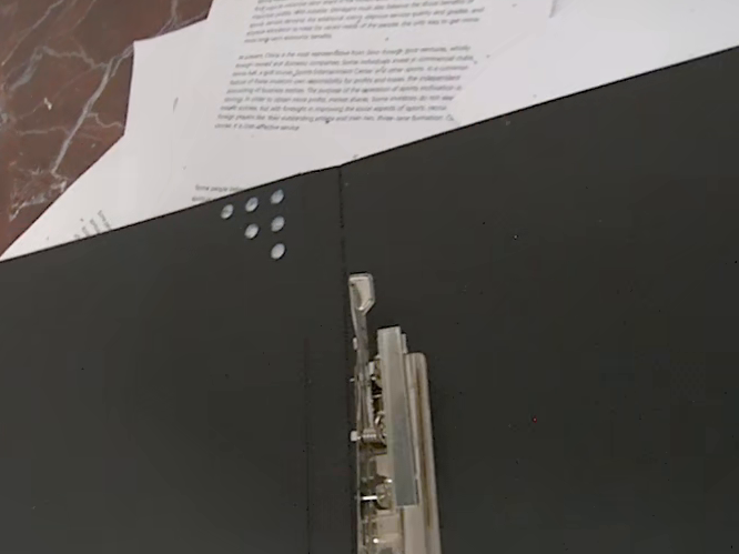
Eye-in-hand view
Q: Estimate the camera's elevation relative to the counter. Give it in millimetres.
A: It's 295 mm up.
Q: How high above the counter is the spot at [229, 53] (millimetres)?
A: Its height is 0 mm.
